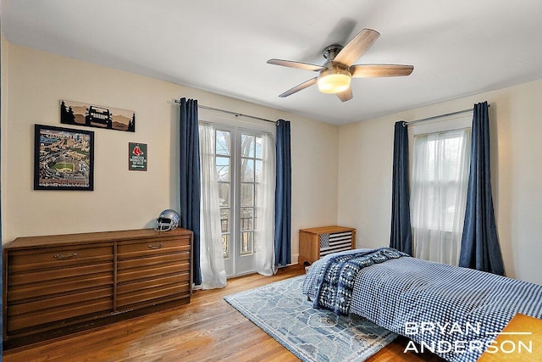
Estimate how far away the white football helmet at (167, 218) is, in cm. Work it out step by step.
Opposite edges: (155, 221), (180, 221)
Actual span: about 27.5 cm
Apparent span = 180 - 155 = 25 px
Focal length: about 270 px
Distance = focal length * actual span / apparent span = 270 * 27.5 / 25 = 297.0 cm
